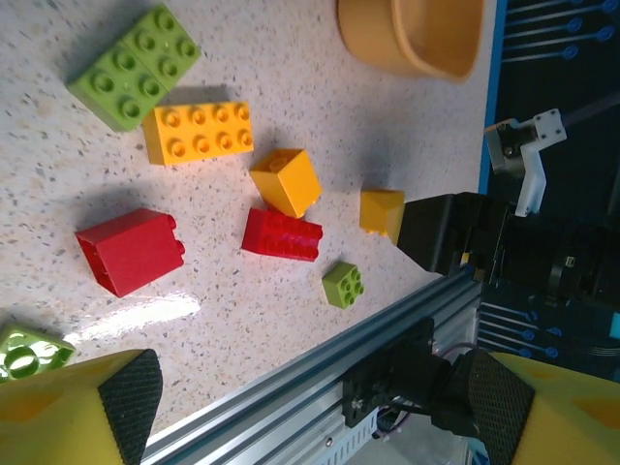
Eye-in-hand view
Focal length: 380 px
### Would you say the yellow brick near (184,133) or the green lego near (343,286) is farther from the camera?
The green lego

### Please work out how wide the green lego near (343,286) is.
1.6 inches

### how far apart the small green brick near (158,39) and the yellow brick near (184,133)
1.9 inches

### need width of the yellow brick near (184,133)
1.2 inches

